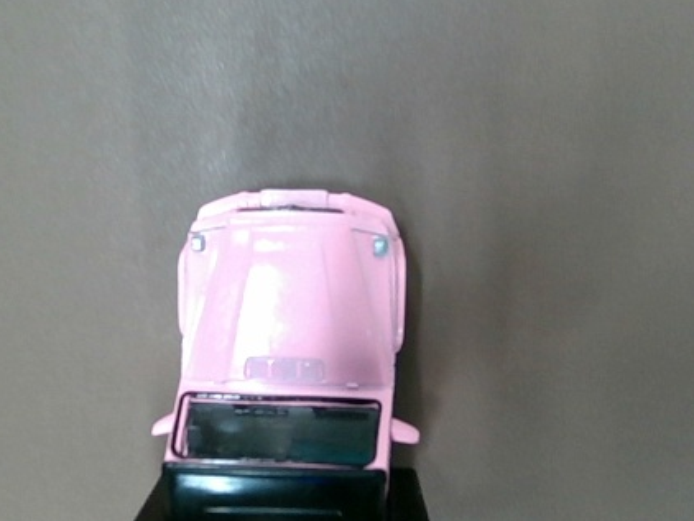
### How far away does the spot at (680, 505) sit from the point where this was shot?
approx. 165 millimetres

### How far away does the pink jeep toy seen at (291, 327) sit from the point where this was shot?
approx. 129 millimetres

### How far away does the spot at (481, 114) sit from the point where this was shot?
approx. 154 millimetres

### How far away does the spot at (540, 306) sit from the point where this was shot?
approx. 160 millimetres

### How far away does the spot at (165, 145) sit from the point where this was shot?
approx. 159 millimetres

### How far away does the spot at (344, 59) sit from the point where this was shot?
approx. 154 millimetres

